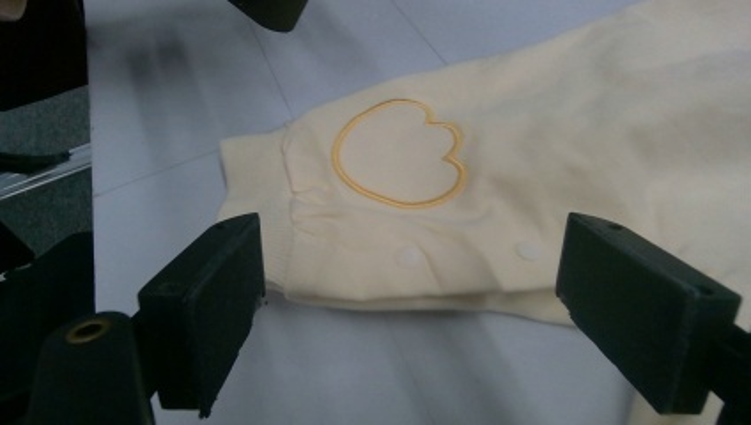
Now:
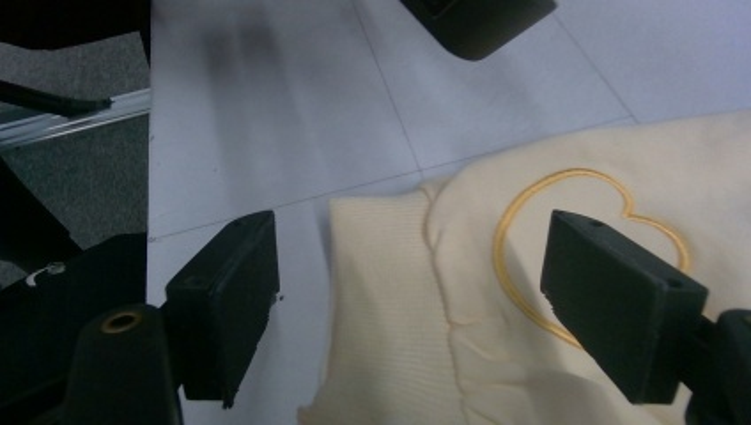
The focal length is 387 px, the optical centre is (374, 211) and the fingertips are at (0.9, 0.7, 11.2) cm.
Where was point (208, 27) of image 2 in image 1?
[131, 47]
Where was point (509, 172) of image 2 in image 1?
[345, 107]
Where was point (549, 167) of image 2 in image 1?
[374, 101]
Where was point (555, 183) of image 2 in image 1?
[379, 110]
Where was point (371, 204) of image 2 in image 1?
[247, 139]
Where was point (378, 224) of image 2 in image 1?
[252, 150]
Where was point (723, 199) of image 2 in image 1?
[487, 104]
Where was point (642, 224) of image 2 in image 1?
[436, 126]
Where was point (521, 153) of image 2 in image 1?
[355, 94]
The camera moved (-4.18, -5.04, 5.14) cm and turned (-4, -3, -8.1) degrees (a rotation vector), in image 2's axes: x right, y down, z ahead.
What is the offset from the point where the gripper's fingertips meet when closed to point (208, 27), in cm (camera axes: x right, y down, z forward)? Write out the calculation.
In image 1: (131, 47)
Lens distortion: small
Corrected for the turn = (131, 47) rotated by (4, 3, 8.1) degrees = (178, -12)
Disparity in y = -12 - 27 = -39 px
Pixels from centre = -12 - 211 = -223 px
Depth = (focal length × move down - pixels from centre × move ahead) / disparity = (387 × (-5.04) - (-223) × 5.14) / (-39) = (-1950.48 - (-1146.22)) / (-39) = -804.26 / (-39) = 20.6 cm
Right of the camera ≈ -8.9 cm
Down from the camera ≈ -9.9 cm
From the fingertips = (right, down, depth) - fingertips = (-8.9, -9.9, 20.6) - (0.9, 0.7, 11.2) = (-9.8, -10.6, 9.4) cm
Would closing now pinch that exact spot? no
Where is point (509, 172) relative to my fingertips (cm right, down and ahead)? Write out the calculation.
In image 1: (345, 107)
Lens distortion: small
Corrected for the turn = (345, 107) rotated by (4, 3, 8.1) degrees = (382, 76)
Disparity in x = 382 - 509 = -127 px
Pixels from centre = 382 - 374 = 8 px
Depth = (focal length × move right - pixels from centre × move ahead) / disparity = (387 × (-4.18) - 8 × 5.14) / (-127) = (-1617.66 - 41.12) / (-127) = -1658.78 / (-127) = 13.1 cm
Right of the camera = (x - centre x) × depth / focal length = (509 - 374) × 13.1 / 387 = 4.6 cm
Down from the camera = (y - centre y) × depth / focal length = (172 - 211) × 13.1 / 387 = -1.3 cm
From the fingertips = (right, down, depth) - fingertips = (4.6, -1.3, 13.1) - (0.9, 0.7, 11.2) = (3.7, -2.0, 1.9) cm
Would closing now pinch that exact spot? no
